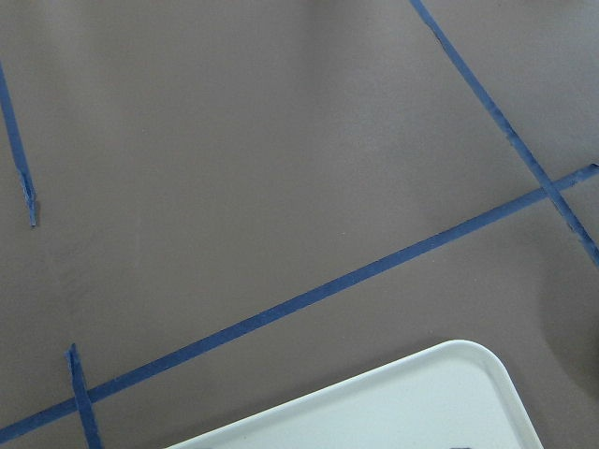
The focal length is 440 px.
Need depth of point column 391, row 215 from the camera. Reply in plain English.

Looks like 35.7 cm.

Roughly how far is point column 318, row 222 from point column 132, row 364 in the actual scene? Reply in plain English.

~17.8 cm

Quick one: depth of point column 113, row 434? Reply in plain English.

The camera is 30.8 cm from point column 113, row 434.

Camera distance of point column 204, row 36? Reply in plain English.

That's 41.9 cm.

